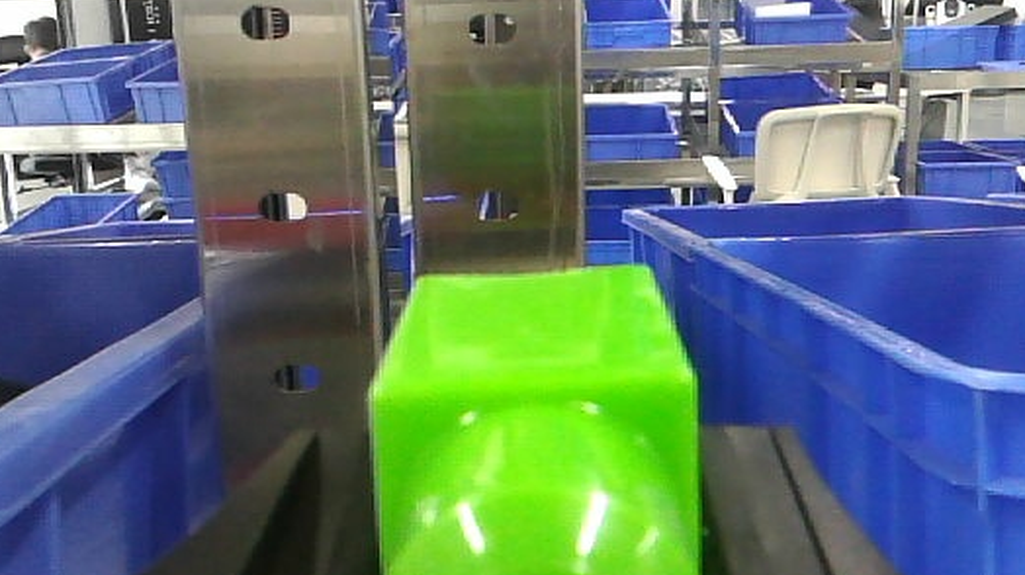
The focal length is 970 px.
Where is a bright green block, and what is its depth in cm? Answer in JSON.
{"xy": [534, 398], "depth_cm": 9.2}
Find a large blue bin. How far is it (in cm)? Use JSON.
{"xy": [973, 382], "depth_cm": 25.9}
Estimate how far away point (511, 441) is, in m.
0.089
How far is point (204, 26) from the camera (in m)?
0.243
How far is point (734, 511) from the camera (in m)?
0.096
